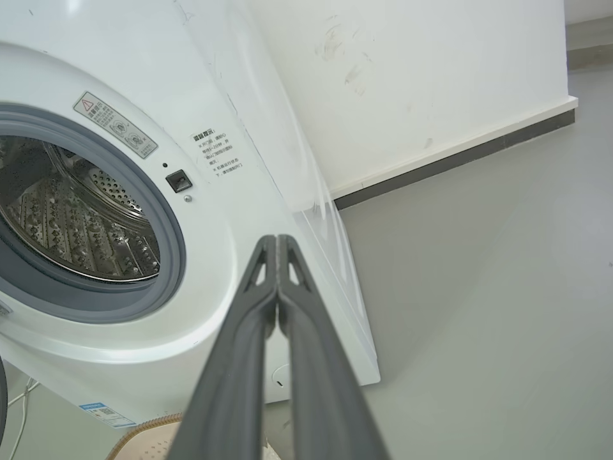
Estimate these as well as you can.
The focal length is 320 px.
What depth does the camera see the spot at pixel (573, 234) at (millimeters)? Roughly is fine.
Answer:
Its depth is about 661 mm.
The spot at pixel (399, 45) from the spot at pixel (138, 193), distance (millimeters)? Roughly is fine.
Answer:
Somewhere around 746 mm.
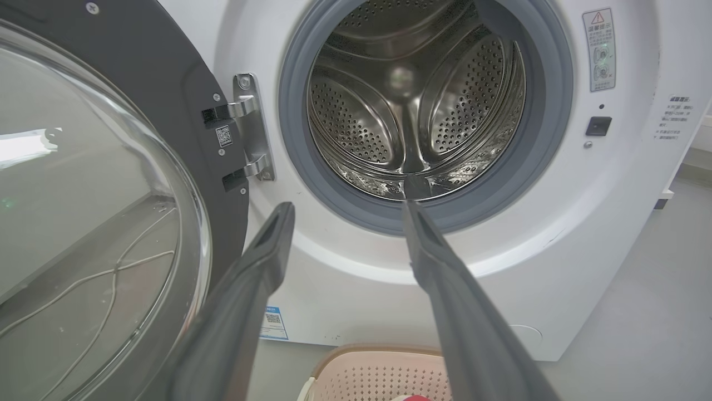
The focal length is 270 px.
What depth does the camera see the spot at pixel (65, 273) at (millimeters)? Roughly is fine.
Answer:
Its depth is about 216 mm.
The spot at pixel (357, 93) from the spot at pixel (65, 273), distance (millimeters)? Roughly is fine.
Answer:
Somewhere around 627 mm.
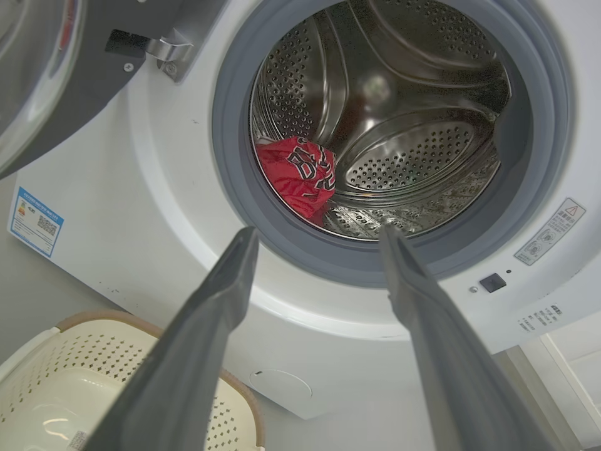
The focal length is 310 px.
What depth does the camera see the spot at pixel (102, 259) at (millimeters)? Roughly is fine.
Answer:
Its depth is about 465 mm.
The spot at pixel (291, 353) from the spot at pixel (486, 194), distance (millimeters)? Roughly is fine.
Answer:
Somewhere around 360 mm.
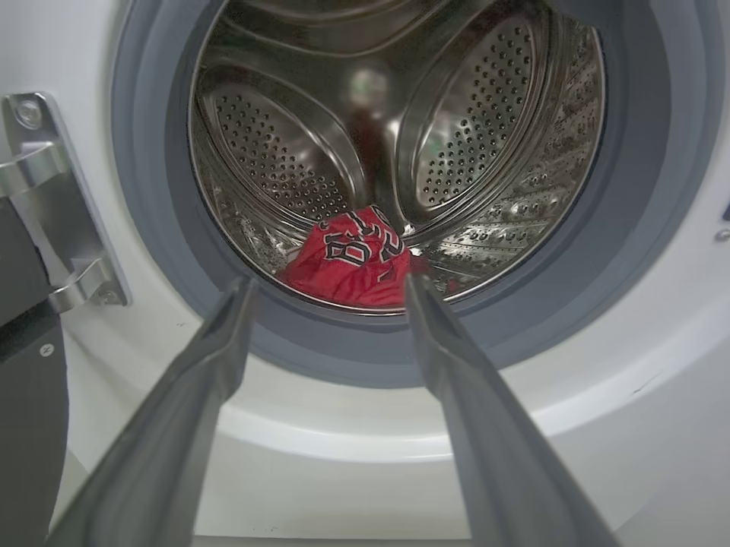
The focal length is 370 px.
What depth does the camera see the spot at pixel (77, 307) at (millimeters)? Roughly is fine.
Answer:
Its depth is about 246 mm.
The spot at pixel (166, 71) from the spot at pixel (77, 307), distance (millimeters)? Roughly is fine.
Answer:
Somewhere around 174 mm.
